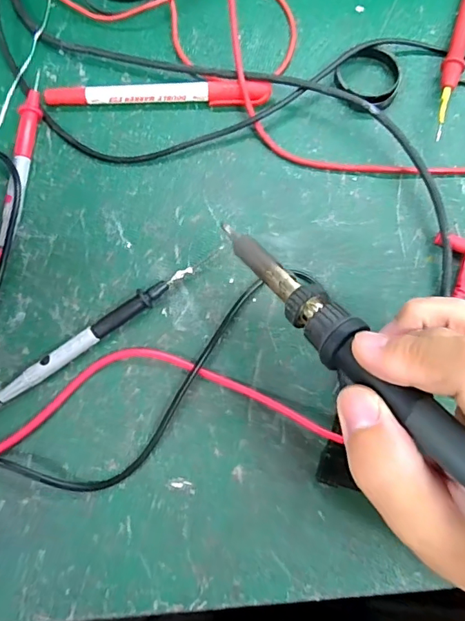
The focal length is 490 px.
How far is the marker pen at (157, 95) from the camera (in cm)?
30.7
